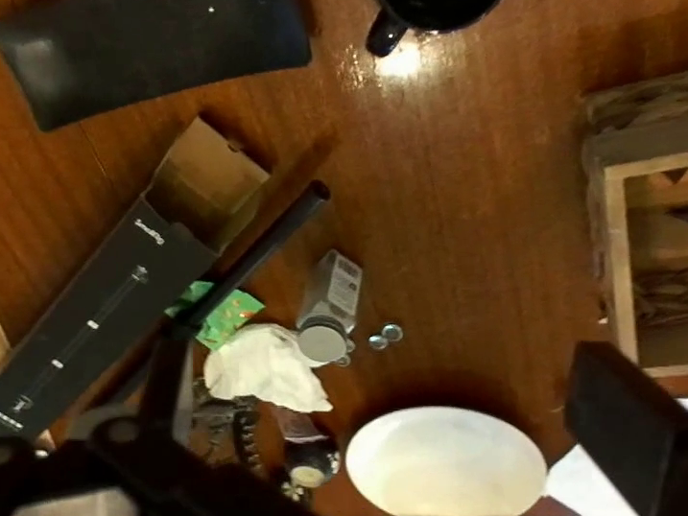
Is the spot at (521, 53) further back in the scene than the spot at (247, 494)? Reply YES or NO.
YES
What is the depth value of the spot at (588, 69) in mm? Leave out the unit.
564
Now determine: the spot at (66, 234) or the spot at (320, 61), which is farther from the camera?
spot at (66, 234)
